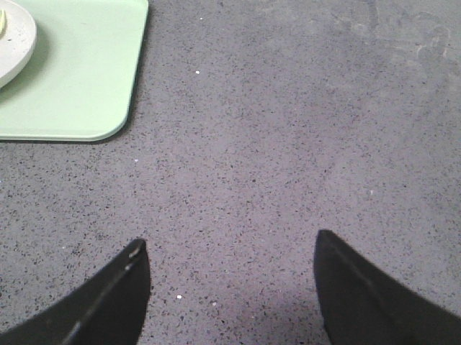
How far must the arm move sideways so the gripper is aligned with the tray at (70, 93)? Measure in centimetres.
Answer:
17.9 cm left, more or less.
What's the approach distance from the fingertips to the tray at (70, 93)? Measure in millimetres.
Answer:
Still 299 mm.
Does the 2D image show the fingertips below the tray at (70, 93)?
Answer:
Yes.
